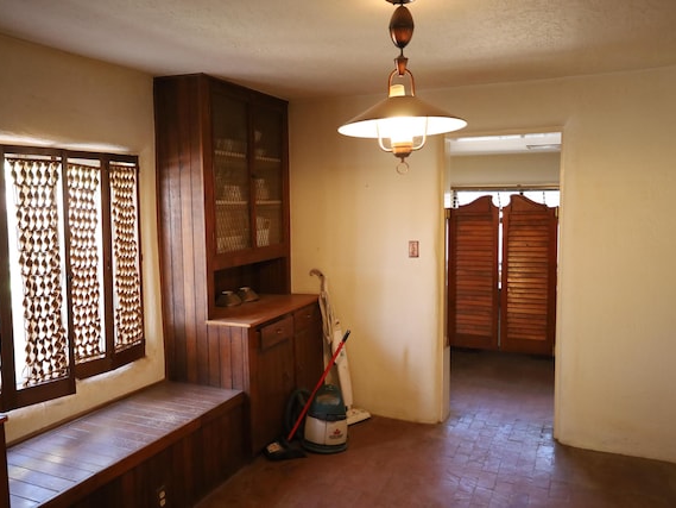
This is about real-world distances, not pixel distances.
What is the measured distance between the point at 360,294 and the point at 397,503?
1.57 m

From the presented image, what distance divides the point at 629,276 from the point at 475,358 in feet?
8.06

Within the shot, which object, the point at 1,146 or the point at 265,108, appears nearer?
the point at 1,146

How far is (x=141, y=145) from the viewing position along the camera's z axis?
328 cm

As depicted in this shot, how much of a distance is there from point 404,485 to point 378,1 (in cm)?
247

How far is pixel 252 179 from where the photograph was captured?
147 inches

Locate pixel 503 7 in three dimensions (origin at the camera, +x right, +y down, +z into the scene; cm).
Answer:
(65, -97, 218)

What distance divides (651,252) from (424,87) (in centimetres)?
175

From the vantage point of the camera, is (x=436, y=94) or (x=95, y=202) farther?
(x=436, y=94)

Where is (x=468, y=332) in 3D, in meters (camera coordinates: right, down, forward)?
(1.33, 0.80, 5.64)

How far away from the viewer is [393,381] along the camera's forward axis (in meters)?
4.05

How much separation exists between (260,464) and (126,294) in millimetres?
1296

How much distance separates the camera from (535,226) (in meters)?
5.33

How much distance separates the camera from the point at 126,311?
3.21 meters

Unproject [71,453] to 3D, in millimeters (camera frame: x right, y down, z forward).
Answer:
(-1185, 889, 2457)

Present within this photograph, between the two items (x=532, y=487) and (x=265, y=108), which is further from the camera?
(x=265, y=108)

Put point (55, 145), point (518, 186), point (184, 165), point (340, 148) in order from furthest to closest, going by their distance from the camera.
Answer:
1. point (518, 186)
2. point (340, 148)
3. point (184, 165)
4. point (55, 145)

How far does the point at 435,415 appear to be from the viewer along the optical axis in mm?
3965

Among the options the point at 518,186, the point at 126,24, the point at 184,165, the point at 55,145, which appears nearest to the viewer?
the point at 126,24

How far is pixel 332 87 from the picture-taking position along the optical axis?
3668 millimetres

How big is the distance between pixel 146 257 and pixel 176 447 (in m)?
1.17

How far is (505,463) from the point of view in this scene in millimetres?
3355

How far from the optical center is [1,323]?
2501mm
